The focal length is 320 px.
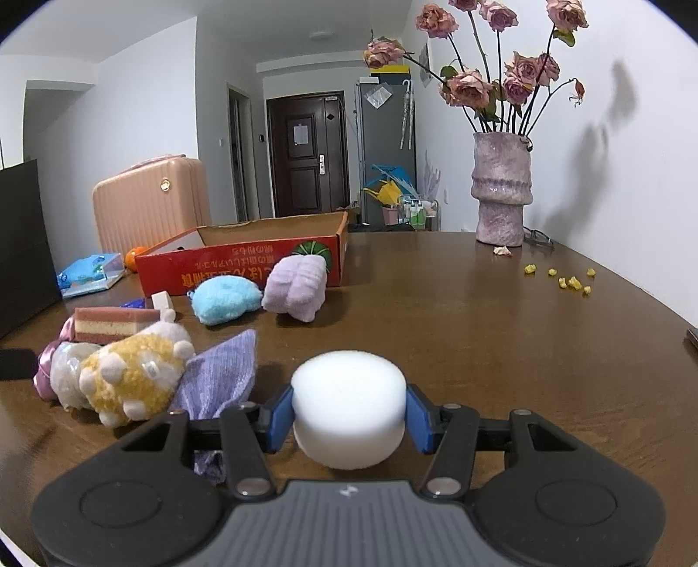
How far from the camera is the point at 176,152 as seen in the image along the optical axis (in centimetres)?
239.3

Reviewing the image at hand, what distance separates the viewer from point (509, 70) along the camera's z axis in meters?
0.397

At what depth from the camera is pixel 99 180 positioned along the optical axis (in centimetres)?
245.1

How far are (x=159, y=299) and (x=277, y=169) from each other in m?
4.733

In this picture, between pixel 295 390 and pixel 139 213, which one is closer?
pixel 295 390

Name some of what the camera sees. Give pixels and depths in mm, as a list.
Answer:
- lilac knitted cloth (223, 375): 191 mm
- white round sponge (348, 408): 122 mm

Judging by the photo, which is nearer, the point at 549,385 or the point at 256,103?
the point at 549,385

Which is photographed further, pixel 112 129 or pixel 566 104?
pixel 112 129

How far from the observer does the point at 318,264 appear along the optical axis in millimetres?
355

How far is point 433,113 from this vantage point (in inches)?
73.79

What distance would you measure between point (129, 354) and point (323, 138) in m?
4.874

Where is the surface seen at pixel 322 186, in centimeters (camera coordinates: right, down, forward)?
(-41.2, -191.8, 459.3)

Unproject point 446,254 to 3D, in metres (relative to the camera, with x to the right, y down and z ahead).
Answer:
(0.174, -0.111, 0.568)

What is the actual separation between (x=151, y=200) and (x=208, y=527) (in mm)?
765

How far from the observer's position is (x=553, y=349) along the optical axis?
267 mm

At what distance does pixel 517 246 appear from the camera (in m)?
0.610

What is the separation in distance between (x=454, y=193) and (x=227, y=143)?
266.5 cm

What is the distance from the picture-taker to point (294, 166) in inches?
175.44
